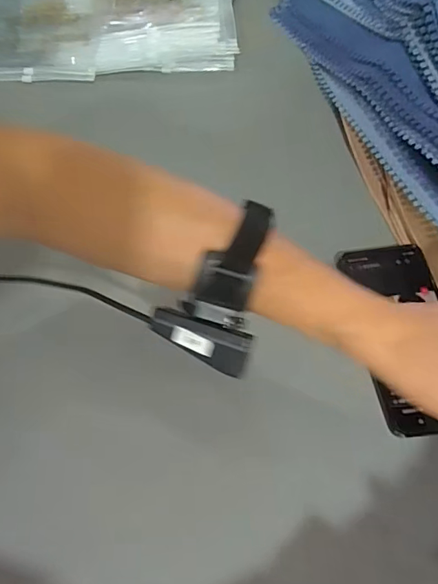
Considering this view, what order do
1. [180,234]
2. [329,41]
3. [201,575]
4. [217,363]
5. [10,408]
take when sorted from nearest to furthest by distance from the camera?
[180,234] < [217,363] < [201,575] < [10,408] < [329,41]

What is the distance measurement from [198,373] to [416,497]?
0.613ft

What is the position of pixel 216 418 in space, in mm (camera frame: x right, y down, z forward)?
(-5, 104, 380)

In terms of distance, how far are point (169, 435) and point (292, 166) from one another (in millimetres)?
351

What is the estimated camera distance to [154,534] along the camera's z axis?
1.151ft

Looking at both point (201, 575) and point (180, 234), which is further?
point (201, 575)

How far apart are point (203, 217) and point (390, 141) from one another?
29.1 centimetres

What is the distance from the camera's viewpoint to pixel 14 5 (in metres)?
0.57

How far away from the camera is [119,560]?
33.9 centimetres

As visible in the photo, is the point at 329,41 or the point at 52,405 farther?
the point at 329,41

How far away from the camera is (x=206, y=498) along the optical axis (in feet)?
1.19

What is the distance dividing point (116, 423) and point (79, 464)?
0.04 m

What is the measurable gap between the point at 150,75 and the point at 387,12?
0.26 metres

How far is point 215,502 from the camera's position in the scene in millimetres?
362

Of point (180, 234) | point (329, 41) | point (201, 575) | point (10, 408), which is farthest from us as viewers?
point (329, 41)

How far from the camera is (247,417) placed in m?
0.38

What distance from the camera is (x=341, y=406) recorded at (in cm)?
38.9

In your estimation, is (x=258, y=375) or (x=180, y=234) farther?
(x=258, y=375)

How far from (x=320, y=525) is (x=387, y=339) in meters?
0.17

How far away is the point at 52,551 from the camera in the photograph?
334 mm

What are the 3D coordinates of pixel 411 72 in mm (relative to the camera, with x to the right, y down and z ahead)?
(181, -213, 462)

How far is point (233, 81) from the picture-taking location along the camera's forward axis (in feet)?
1.83

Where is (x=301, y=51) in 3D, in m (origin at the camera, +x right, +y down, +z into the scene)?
(0.097, -0.296, 0.567)
